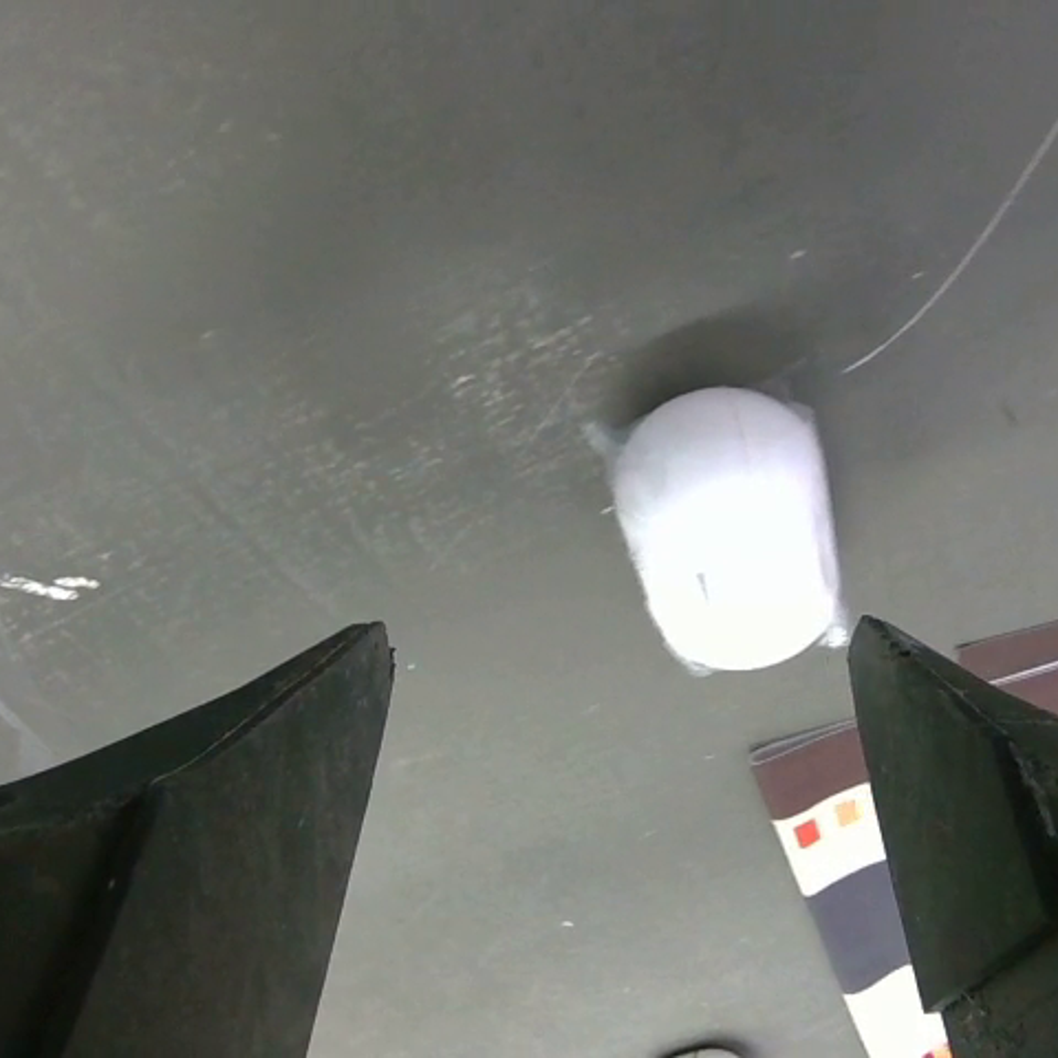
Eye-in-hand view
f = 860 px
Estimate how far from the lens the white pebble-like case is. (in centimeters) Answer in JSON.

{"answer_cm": 15.1}

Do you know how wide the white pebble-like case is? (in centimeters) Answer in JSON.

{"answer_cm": 3.8}

